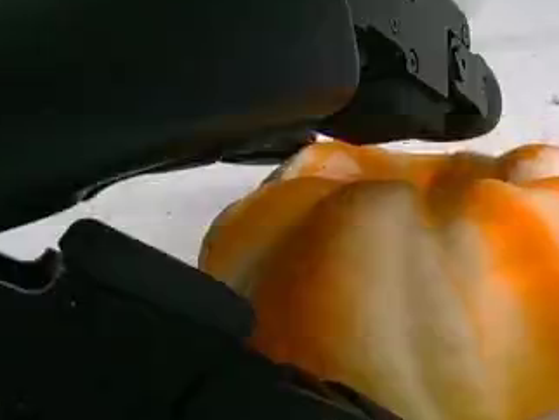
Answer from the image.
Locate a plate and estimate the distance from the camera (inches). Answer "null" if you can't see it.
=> null
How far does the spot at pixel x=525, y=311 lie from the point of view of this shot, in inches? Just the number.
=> 4.8
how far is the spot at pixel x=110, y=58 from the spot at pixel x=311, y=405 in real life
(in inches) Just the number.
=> 2.1
